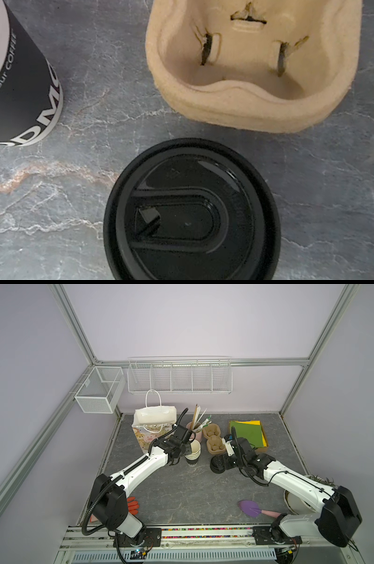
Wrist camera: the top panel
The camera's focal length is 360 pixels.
the depth at the lidded takeout coffee located at column 191, row 231? Give it in centimeters. Roughly is fine.
18
Determine the distance from the lidded takeout coffee located at column 191, row 231 to the spot at pixel column 50, row 79. Give it in centimeters. Roughly is fine.
13
Estimate the distance from the camera to the spot at pixel column 275, row 194. Give it in centimeters. Roughly is fine.
24
How far away from the viewer does the spot at pixel column 166, row 1 sit? Give it in centimeters. Roughly is fine.
20
Say the depth of the spot at pixel column 195, row 140. Give it in centimeters. Roughly is fine.
21
